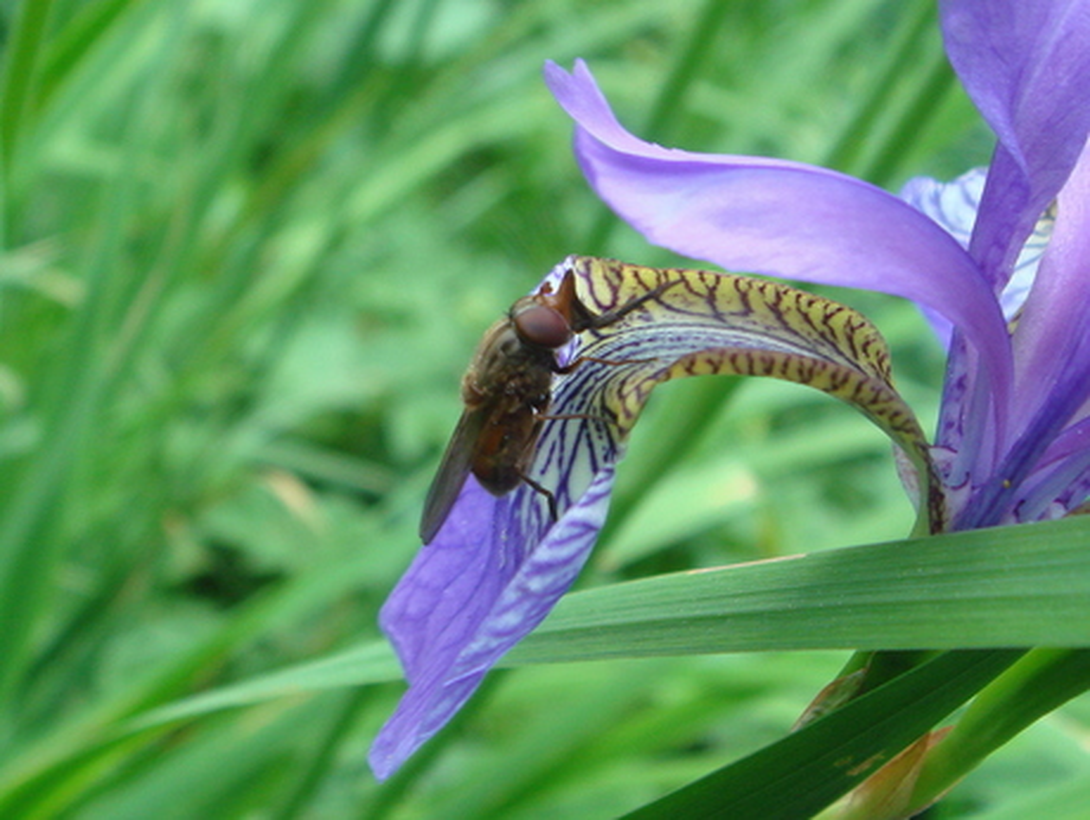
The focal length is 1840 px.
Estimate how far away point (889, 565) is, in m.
0.054
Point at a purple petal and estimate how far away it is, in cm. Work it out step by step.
Location: (783, 219)
Endpoints: (546, 77), (1001, 314)
Size in pixels = √((1001 − 546)² + (314 − 77)²) = 513 px
Real size ≈ 1.5 cm
Distance from the camera = focal length × real size ÷ size in pixels = 1840 × 1.5 ÷ 513 = 5.4 cm
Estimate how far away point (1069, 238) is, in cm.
6.2
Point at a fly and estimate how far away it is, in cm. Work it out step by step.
Location: (513, 396)
Endpoints: (427, 541), (574, 276)
Size in pixels = √((574 − 427)² + (541 − 276)²) = 303 px
Real size ≈ 1.0 cm
Distance from the camera = focal length × real size ÷ size in pixels = 1840 × 1.0 ÷ 303 = 6.1 cm
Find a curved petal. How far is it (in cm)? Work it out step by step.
Location: (584, 451)
Endpoints: (370, 759), (811, 295)
Size in pixels = √((811 − 370)² + (759 − 295)²) = 640 px
Real size ≈ 2.2 cm
Distance from the camera = focal length × real size ÷ size in pixels = 1840 × 2.2 ÷ 640 = 6.3 cm
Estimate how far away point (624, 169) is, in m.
0.056
